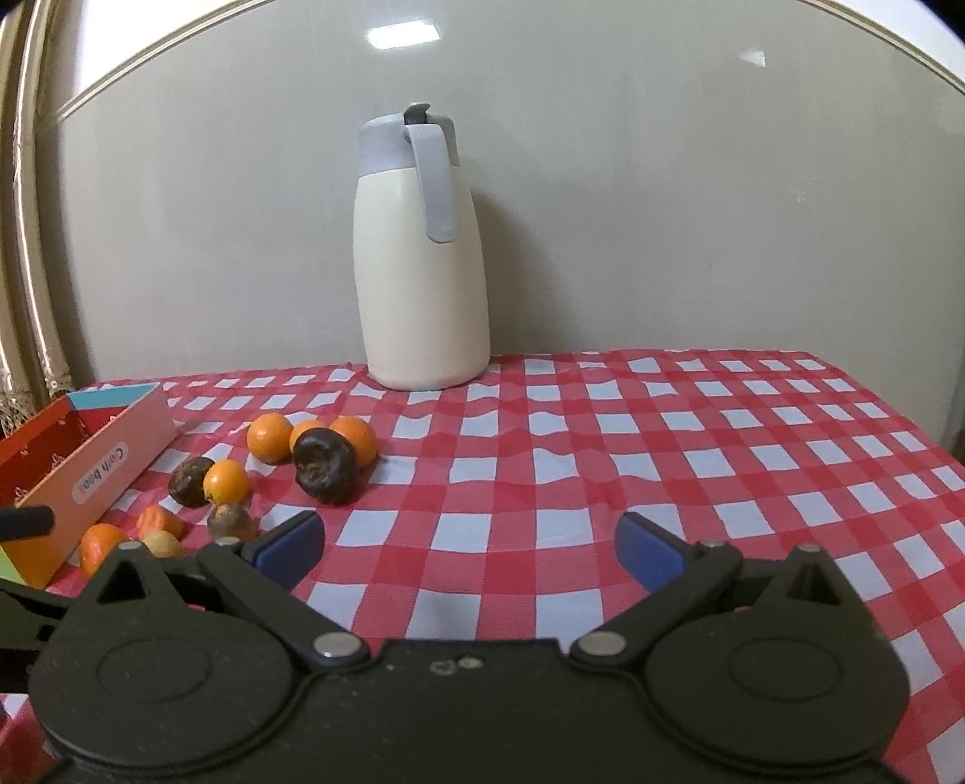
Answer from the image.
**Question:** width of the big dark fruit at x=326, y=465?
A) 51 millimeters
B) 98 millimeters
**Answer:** A)

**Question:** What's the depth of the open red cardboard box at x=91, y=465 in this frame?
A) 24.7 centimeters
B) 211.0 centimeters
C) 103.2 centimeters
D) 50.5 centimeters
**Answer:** A)

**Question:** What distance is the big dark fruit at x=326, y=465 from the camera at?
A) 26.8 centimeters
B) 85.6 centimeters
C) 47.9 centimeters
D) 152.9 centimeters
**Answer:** A)

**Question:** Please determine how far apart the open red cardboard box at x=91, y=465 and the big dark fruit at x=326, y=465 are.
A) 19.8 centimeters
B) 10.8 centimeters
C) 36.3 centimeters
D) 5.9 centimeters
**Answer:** A)

